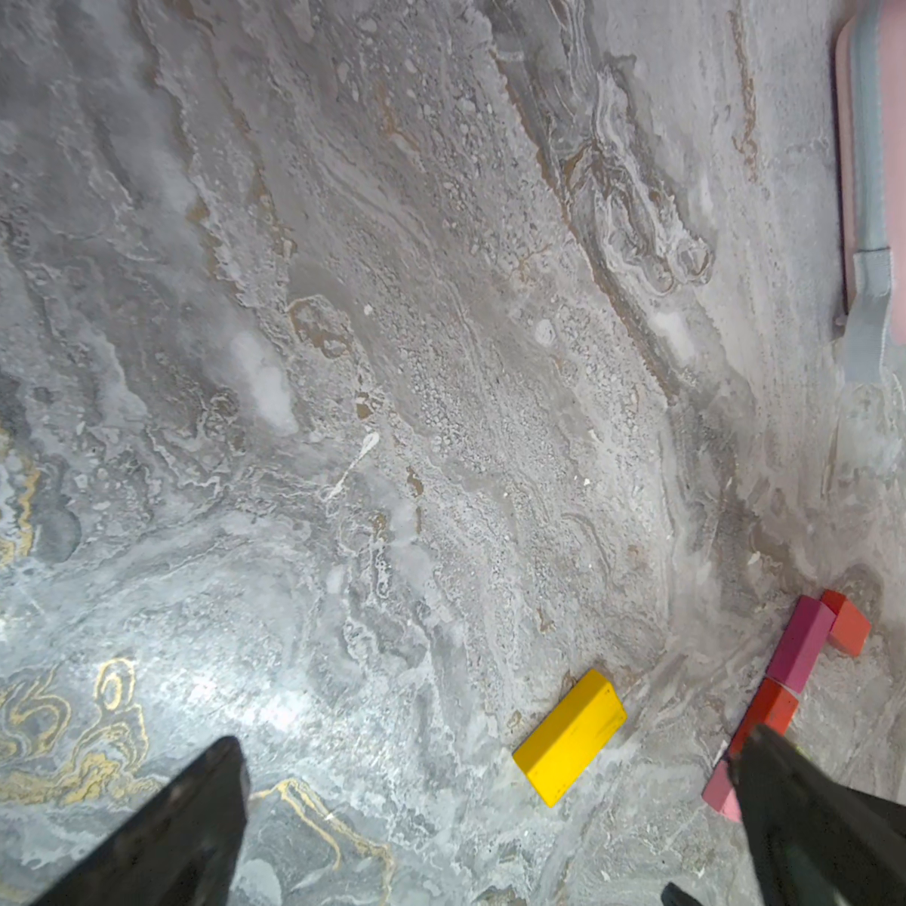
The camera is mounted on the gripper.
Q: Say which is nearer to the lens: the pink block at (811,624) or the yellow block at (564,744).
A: yellow block
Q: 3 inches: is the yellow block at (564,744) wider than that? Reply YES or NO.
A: NO
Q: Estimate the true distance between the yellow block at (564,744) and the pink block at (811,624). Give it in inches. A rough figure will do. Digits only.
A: 9
